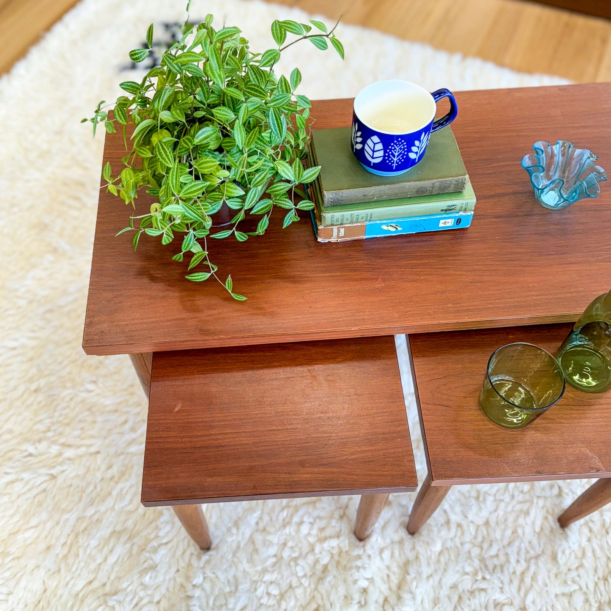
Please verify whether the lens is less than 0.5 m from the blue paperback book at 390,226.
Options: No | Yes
No

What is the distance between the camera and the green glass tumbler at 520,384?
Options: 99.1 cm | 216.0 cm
99.1 cm

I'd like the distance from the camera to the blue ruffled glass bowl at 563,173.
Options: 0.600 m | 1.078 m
1.078 m

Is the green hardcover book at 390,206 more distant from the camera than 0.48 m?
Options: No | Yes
Yes

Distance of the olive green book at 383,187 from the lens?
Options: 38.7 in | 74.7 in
38.7 in

